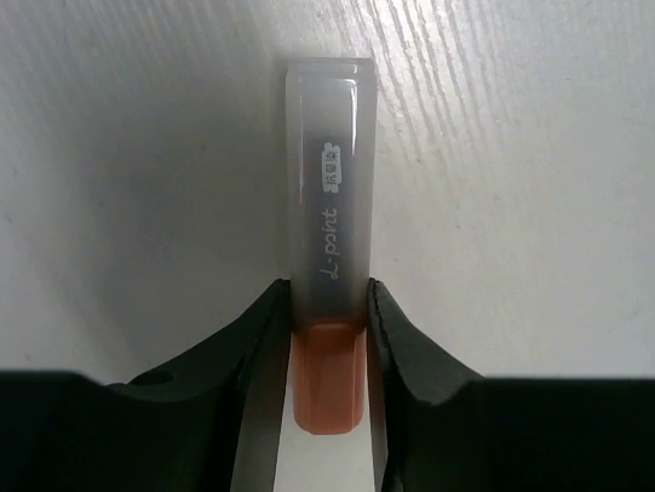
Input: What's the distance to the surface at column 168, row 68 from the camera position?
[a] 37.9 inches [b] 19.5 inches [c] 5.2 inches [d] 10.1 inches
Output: [c]
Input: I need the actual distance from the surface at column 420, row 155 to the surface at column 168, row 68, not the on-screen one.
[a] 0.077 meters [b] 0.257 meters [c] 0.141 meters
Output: [a]
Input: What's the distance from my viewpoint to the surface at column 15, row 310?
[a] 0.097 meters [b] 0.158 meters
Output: [b]
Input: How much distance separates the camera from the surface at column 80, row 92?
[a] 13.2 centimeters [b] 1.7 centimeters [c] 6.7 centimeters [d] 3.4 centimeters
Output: [a]
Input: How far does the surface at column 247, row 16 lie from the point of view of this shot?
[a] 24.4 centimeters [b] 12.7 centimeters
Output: [b]
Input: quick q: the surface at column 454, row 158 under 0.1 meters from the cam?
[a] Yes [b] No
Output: [b]
